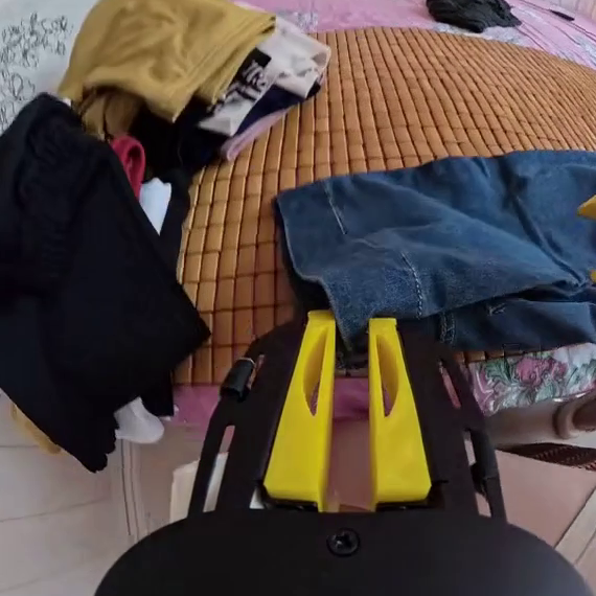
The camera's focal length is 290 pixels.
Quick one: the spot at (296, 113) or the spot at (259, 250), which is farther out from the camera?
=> The spot at (296, 113)
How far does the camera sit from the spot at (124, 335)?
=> About 0.261 m
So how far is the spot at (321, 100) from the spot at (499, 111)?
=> About 0.334 m
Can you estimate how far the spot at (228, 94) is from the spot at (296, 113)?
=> About 0.156 m
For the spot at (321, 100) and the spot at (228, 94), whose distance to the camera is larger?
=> The spot at (321, 100)
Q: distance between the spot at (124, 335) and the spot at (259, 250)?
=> About 0.186 m
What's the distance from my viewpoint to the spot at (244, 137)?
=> About 0.422 m
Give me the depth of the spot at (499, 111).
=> About 0.398 m
